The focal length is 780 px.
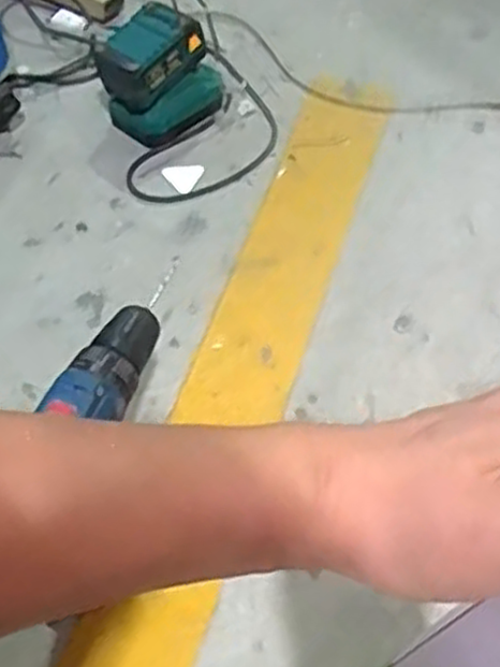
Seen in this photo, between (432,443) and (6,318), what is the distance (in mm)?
661

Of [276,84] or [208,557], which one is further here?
[276,84]

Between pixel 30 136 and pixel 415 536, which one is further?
pixel 30 136

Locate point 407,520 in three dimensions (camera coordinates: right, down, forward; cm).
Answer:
(4.4, 5.3, 21.8)

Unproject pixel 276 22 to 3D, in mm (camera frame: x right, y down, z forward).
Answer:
(38, -449, 1144)

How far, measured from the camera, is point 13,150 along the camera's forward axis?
958 mm

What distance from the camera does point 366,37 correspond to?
1.099 metres

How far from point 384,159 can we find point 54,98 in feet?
1.430

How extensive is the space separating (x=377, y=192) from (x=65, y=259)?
360mm

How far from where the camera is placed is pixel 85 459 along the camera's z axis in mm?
236

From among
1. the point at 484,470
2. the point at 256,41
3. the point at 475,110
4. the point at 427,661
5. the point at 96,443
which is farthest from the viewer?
the point at 256,41

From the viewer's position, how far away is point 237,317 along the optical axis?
2.650 ft

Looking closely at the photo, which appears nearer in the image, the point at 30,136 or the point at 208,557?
the point at 208,557

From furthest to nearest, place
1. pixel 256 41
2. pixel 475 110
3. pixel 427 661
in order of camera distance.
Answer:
1. pixel 256 41
2. pixel 475 110
3. pixel 427 661

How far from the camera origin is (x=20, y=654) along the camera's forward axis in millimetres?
594

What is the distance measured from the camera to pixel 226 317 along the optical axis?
0.807 m

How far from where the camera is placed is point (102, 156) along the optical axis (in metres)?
0.959

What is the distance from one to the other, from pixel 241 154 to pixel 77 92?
0.817ft

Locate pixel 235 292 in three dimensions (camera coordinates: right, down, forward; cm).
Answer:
(-1.5, -4.3, 82.3)

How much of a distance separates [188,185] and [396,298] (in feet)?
0.923

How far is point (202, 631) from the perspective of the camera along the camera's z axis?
60.4 cm

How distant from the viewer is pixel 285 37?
3.683 feet

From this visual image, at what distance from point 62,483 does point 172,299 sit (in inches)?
22.92
